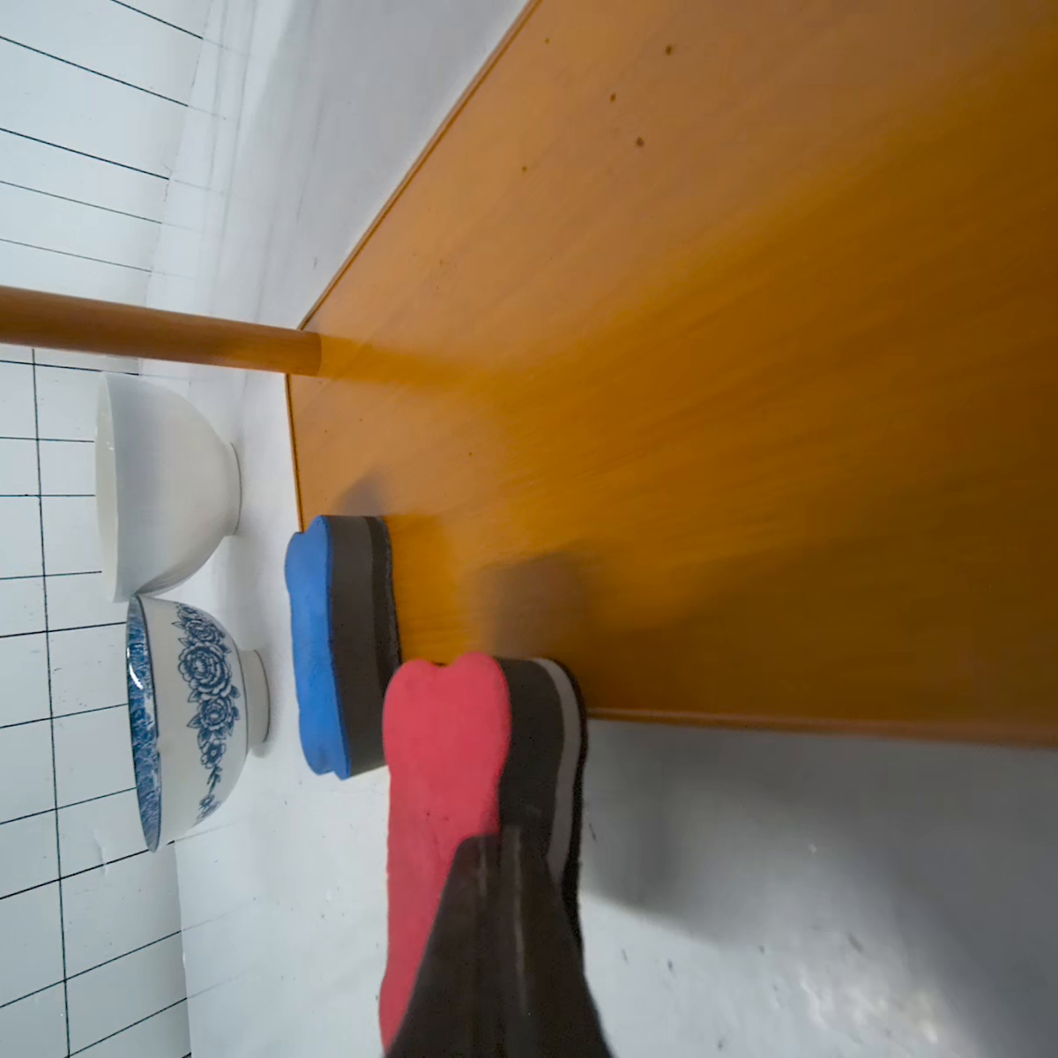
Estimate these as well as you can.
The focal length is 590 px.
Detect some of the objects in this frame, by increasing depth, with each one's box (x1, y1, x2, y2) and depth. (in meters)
blue eraser: [285, 516, 401, 779], 0.172 m
blue floral bowl: [126, 596, 269, 850], 0.273 m
white bowl: [94, 374, 241, 602], 0.305 m

